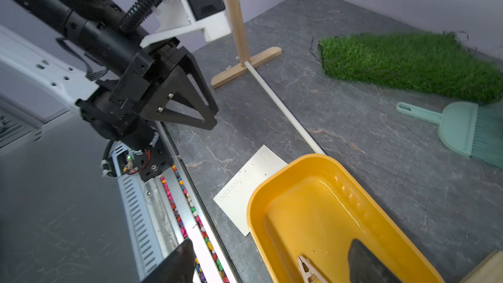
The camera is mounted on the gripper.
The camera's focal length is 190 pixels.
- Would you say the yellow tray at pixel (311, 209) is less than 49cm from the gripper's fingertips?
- Yes.
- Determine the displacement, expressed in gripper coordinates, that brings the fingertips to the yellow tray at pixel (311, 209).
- 7.0cm right / 14.9cm down / 18.1cm forward.
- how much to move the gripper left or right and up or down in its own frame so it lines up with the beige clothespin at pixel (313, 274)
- 6.3cm right / 19.4cm down.
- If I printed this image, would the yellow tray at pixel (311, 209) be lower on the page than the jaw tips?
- No.
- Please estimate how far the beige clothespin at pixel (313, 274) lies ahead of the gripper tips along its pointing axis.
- 10.5cm.
